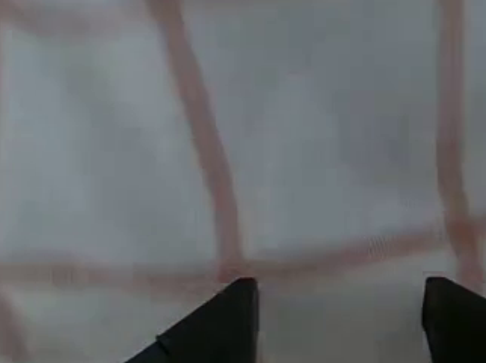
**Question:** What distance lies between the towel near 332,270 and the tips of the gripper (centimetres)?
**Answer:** 1.0 centimetres.

